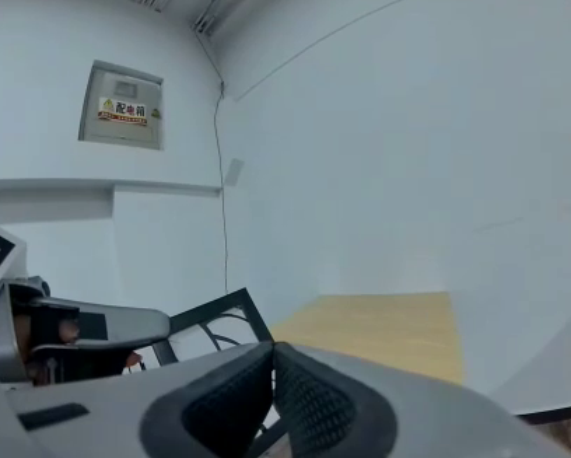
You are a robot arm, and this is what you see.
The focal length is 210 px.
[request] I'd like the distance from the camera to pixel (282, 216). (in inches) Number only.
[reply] 46.7
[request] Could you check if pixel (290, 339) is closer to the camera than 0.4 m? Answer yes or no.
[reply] no
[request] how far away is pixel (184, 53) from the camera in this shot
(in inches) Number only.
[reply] 49.1
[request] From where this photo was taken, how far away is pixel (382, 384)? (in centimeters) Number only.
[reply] 6.2
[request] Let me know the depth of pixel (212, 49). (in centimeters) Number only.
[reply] 145.9
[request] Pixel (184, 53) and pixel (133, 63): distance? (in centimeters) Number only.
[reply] 44.8
